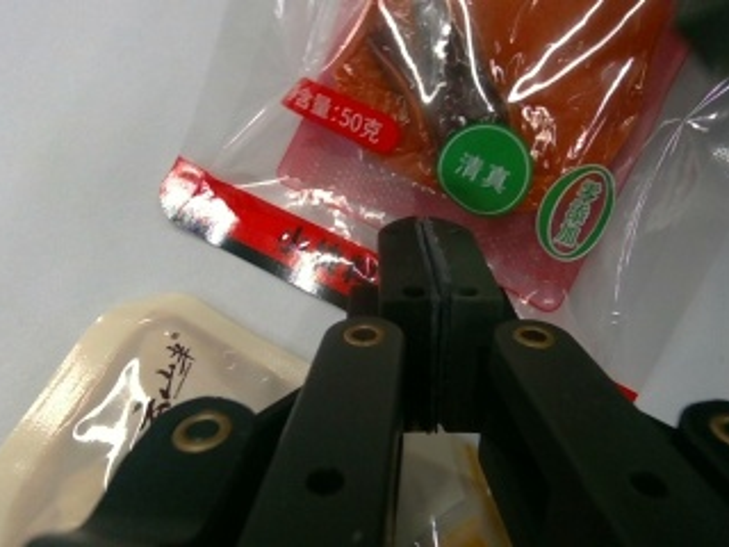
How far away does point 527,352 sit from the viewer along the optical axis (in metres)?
0.070

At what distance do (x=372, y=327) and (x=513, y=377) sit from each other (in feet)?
0.074

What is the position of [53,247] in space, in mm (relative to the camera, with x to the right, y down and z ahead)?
(-76, -6, 125)

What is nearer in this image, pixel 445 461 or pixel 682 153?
pixel 445 461

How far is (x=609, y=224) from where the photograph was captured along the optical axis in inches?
4.69

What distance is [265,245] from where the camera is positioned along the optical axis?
121 mm

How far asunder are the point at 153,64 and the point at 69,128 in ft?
0.095

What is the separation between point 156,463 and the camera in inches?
2.19

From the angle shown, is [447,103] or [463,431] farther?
[447,103]

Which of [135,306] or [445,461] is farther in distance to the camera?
[135,306]

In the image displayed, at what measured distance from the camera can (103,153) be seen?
0.133 metres

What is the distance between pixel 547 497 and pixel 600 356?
0.195ft

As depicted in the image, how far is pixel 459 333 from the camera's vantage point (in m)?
0.079

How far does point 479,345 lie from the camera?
7.9 centimetres

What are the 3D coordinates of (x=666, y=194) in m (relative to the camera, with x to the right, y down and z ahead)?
(0.077, -0.020, 0.121)

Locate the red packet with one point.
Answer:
(474, 149)

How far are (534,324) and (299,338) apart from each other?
2.21 inches

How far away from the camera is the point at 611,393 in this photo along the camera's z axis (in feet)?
0.200
